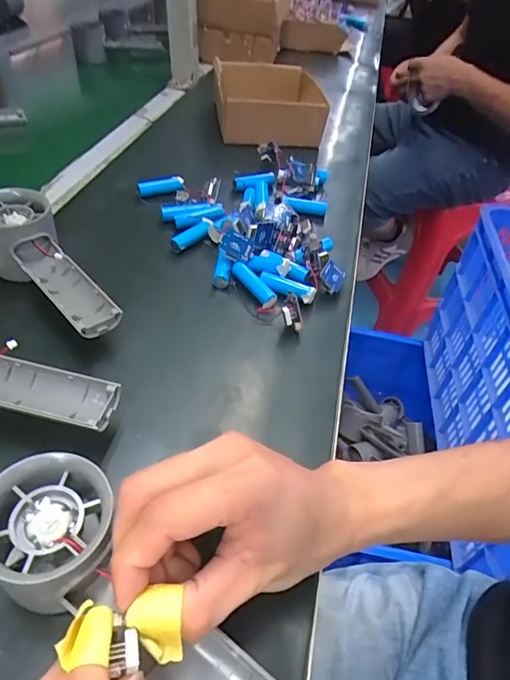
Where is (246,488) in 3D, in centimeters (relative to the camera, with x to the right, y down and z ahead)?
(-0.3, 6.1, 18.4)

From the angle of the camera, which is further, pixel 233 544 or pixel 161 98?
pixel 161 98

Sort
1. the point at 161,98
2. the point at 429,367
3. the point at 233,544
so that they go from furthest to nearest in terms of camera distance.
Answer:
the point at 429,367 → the point at 161,98 → the point at 233,544

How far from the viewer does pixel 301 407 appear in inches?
12.93

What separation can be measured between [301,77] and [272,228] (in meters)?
0.352

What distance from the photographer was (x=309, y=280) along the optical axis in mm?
412

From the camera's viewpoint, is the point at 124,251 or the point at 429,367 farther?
the point at 429,367

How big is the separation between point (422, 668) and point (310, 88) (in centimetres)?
68.7

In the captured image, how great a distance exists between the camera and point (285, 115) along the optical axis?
1.909 ft

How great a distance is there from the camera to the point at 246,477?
0.608 feet

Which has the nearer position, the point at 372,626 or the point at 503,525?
the point at 503,525

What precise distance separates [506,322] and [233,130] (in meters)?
0.469

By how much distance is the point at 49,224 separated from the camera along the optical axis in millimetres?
370

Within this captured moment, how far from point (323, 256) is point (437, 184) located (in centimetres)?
78.6

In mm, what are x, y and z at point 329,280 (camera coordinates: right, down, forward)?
(66, -52, 397)

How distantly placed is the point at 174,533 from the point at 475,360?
0.661 metres

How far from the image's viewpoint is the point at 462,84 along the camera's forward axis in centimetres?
101.2

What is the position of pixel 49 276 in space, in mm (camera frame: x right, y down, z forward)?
(-163, -50, 359)

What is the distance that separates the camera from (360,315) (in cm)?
147.3

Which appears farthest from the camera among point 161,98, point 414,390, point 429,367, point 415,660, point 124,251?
point 414,390

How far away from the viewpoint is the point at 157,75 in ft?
2.551

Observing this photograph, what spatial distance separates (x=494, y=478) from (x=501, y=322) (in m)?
0.423

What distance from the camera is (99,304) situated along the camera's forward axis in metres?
0.336
